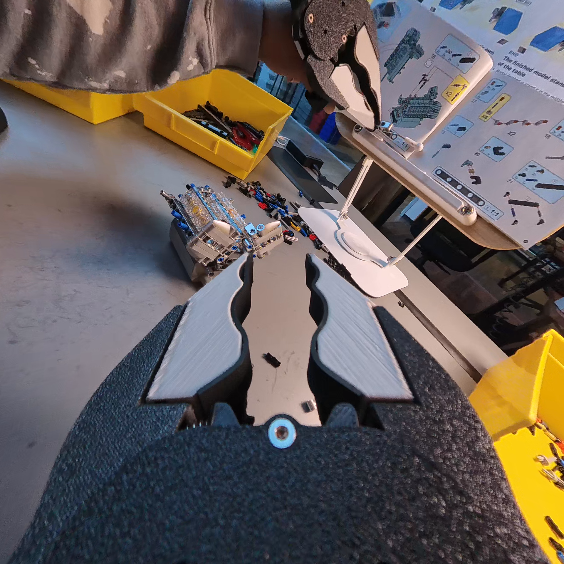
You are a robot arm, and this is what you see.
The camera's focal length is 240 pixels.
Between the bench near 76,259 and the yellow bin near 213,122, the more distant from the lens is the yellow bin.
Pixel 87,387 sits 0.151 m from the camera.
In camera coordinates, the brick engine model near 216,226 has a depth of 0.176 m.
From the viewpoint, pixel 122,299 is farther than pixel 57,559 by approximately 0.161 m.
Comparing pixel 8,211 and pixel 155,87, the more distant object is pixel 155,87.
